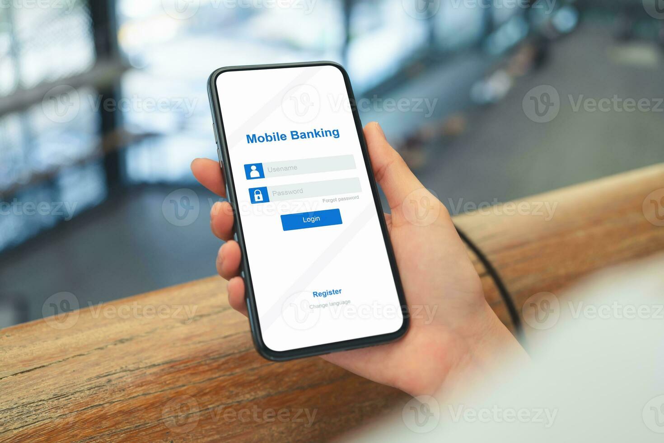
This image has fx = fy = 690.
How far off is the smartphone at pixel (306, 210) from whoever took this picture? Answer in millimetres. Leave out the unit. 367
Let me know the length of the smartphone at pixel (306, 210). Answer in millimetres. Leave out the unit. 155
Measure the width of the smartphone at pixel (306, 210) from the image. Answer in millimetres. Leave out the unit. 78
